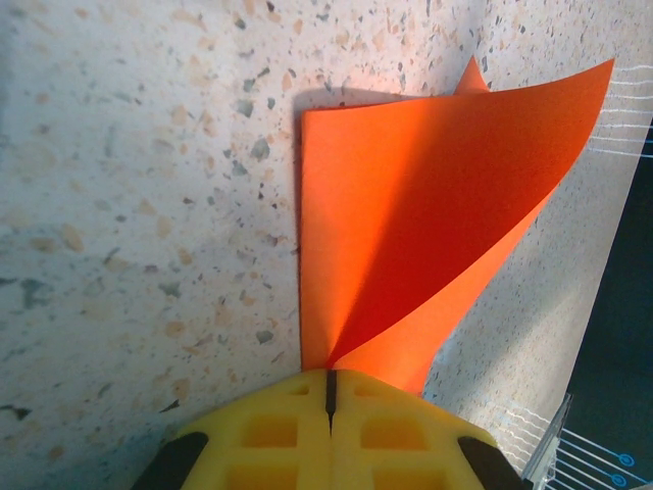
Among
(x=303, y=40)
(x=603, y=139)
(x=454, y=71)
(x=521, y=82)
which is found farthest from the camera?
(x=603, y=139)

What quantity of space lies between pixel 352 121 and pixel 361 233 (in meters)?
0.02

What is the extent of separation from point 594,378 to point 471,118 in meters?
0.66

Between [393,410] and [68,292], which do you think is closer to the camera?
[68,292]

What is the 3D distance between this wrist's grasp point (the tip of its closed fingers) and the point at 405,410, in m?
0.03

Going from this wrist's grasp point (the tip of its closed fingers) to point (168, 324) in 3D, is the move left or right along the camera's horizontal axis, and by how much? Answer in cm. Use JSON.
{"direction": "left", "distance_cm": 2.5}

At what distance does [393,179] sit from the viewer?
0.09m

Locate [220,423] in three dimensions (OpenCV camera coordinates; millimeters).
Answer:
(-18, 30, 66)

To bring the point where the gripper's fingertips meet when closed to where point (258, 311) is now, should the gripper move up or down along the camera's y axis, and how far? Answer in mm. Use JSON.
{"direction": "up", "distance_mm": 22}

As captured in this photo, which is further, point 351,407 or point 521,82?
point 521,82

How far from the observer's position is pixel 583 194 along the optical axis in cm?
27.5

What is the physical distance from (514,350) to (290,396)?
20.8cm

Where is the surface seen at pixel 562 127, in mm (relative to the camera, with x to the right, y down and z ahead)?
(60, -30, 100)

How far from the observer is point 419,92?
94 millimetres

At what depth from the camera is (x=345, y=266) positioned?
3.36 inches

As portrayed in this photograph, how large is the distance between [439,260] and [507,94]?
0.150 feet

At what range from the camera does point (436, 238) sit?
0.09 meters

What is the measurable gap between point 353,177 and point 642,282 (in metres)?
0.64

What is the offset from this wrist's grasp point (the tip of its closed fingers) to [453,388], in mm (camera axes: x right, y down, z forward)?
(54, 28, 79)

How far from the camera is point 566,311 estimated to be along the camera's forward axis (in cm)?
35.7

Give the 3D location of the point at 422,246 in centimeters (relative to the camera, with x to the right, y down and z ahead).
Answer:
(2.3, 0.0, 9.3)

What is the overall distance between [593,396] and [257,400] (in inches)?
27.62

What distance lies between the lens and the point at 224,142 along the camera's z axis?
5.9cm

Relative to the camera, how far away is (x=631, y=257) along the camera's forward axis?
1.810 feet

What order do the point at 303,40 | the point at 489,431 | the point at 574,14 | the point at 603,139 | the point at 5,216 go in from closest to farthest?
the point at 5,216
the point at 303,40
the point at 574,14
the point at 489,431
the point at 603,139

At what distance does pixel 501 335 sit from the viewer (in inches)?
8.20

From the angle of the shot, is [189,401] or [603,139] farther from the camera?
[603,139]
